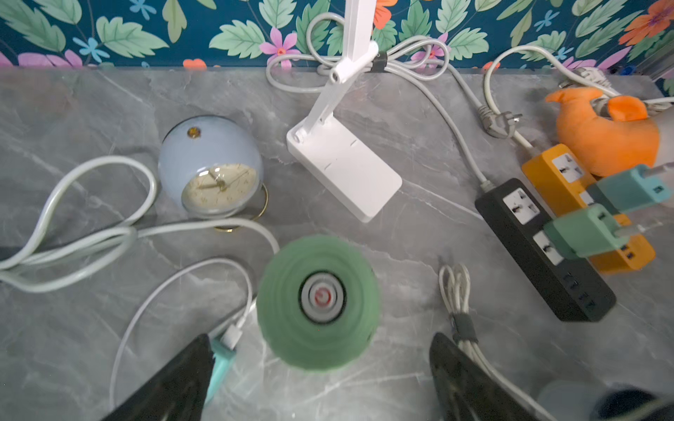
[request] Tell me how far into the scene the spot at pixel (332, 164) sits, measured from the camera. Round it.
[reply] 11 inches
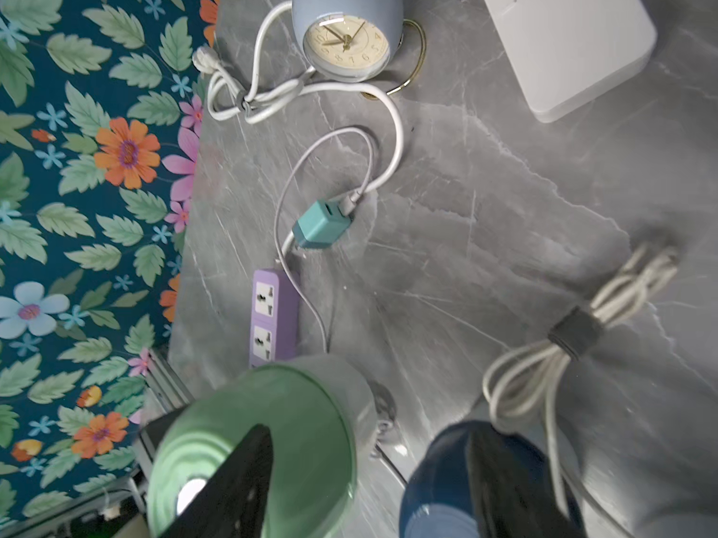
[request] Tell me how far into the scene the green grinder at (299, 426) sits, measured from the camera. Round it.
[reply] 6 inches
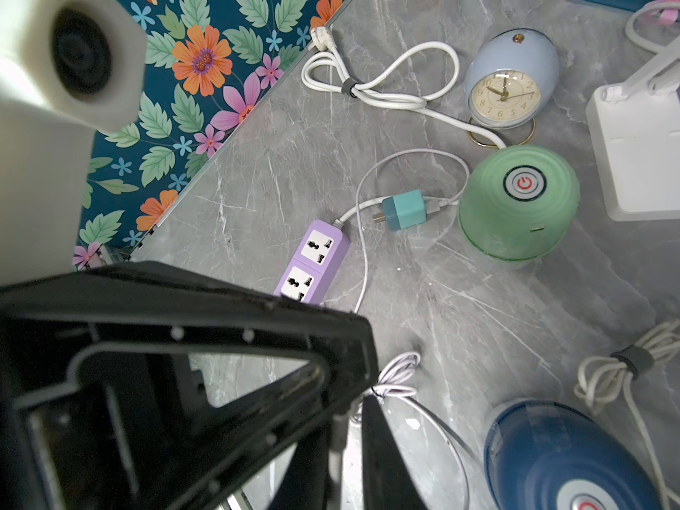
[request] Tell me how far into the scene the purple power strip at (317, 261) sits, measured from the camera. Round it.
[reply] 14 inches
